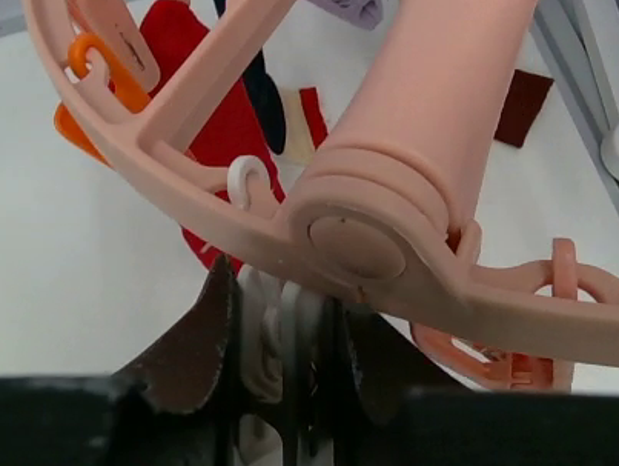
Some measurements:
**how far away is the surface at x=461, y=36 from the surface at x=450, y=176
Report lengths in m. Leave out the unit.**
0.031

**Tell me how far into the scene the surface at x=450, y=176 sits, measured from the camera. Report lengths in m. Leave out the unit.**
0.095

**How far from the camera would you say the surface at x=461, y=36 is (m)? Leave out the unit.**
0.109

